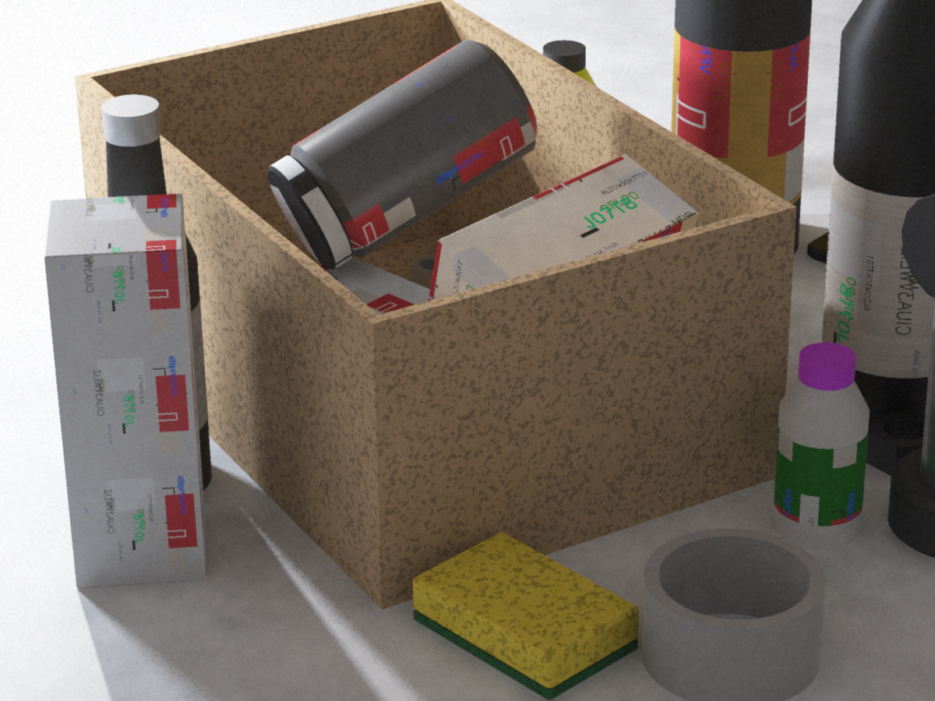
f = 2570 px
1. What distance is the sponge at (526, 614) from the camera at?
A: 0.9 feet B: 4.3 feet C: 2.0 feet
B
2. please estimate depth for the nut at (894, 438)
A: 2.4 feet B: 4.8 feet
B
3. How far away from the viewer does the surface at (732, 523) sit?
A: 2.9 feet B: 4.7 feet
B
